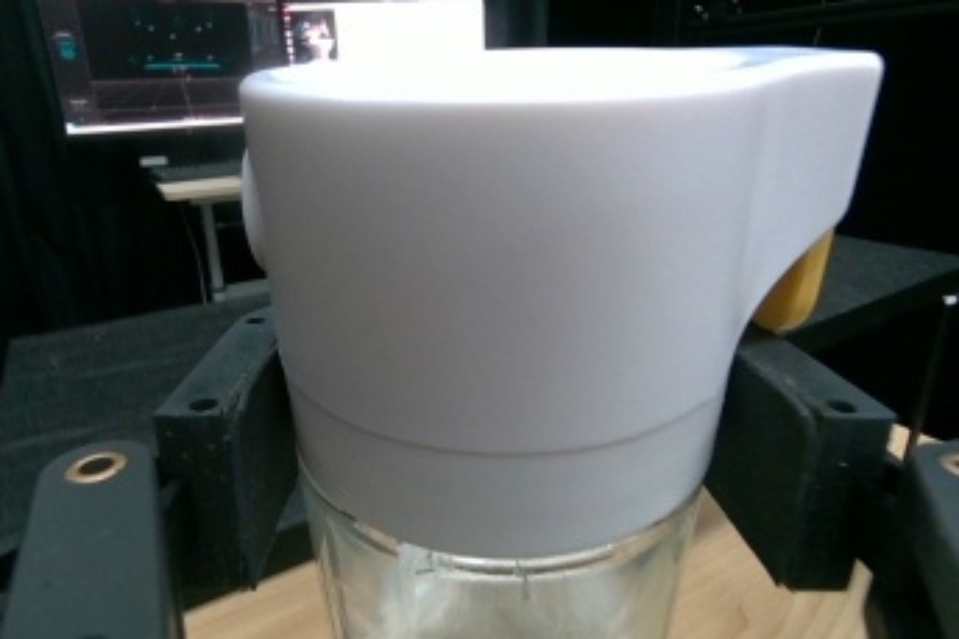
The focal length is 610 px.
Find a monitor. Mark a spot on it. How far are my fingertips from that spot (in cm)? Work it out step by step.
Where the fingertips would meet: at (481, 351), depth ≈ 11.4 cm
Monitor: at (157, 51), depth ≈ 157.5 cm
Forward = object depth - fingertip depth = 157.5 - 11.4 = 146.1 cm
Right of the fingertips ≈ -72.3 cm
Down from the fingertips ≈ -68.6 cm
Straight-line distance = √(forward² + right² + down²) = √(146.1² + (-72.3)² + (-68.6)²) = 176.9 cm
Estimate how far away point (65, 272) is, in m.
1.826
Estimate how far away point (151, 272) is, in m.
1.938
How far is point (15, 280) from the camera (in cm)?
176.3
